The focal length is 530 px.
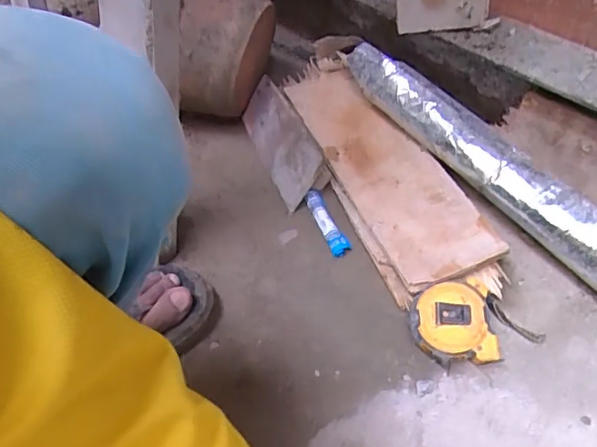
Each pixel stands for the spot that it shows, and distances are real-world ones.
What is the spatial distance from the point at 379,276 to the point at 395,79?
0.820 ft

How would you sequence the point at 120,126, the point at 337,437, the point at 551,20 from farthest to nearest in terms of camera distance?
the point at 551,20 → the point at 337,437 → the point at 120,126

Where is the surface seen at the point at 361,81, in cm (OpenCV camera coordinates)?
(8.3, -18.6, 69.5)

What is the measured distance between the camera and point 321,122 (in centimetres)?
70.0

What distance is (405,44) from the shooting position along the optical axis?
0.719 metres

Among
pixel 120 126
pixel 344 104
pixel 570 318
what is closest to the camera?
pixel 120 126

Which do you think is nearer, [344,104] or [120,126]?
[120,126]

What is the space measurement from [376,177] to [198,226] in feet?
0.757

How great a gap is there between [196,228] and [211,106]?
17.8cm

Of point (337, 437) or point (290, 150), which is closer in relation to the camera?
point (337, 437)

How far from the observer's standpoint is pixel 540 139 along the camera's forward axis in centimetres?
60.3

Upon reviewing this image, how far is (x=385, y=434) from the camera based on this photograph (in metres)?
0.486

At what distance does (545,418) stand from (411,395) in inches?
4.86

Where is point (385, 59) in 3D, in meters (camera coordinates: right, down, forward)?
(0.113, -0.212, 0.683)

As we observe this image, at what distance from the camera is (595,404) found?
1.595 feet

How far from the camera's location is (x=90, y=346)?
7.87 inches

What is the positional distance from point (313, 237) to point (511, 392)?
273mm

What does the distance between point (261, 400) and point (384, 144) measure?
1.138ft

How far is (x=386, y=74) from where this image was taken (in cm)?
67.2

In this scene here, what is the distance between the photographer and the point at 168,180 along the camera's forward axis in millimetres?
238

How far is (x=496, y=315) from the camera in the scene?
543mm

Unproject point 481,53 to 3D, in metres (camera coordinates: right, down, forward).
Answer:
(0.205, -0.191, 0.586)

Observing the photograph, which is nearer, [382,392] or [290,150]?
[382,392]
